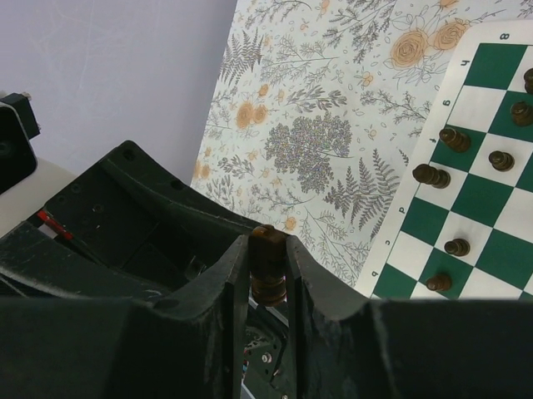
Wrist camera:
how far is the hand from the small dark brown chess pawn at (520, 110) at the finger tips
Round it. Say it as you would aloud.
nine inches
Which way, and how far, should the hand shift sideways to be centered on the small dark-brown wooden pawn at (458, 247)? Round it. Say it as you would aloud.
right: six inches
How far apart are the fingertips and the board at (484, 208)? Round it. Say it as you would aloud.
nine inches
